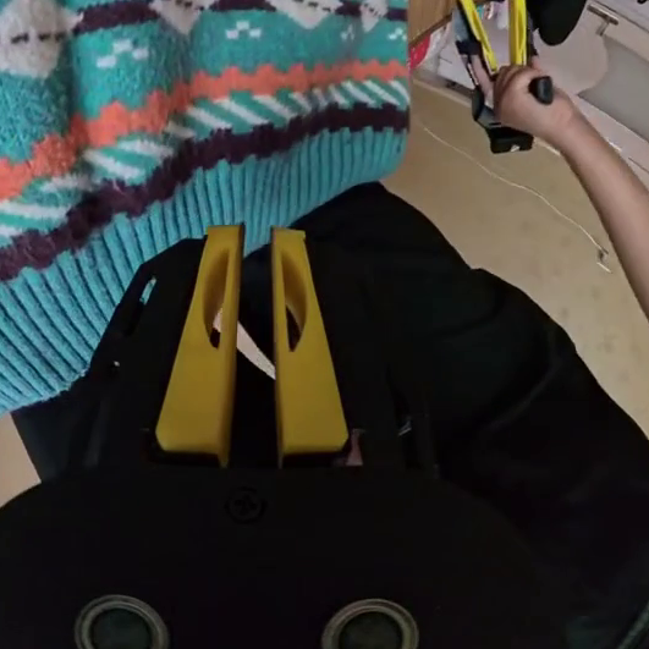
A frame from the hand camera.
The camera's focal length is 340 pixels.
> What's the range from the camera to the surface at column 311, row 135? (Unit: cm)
18.4 centimeters, roughly.
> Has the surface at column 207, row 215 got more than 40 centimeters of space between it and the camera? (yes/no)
no
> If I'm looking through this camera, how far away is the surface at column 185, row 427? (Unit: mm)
Its depth is about 67 millimeters.
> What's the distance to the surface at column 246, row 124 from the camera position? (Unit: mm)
Close to 150 millimeters.
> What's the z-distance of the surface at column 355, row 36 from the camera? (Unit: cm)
Looks like 15.5 centimeters.
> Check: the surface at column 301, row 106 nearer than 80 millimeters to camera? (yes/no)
no
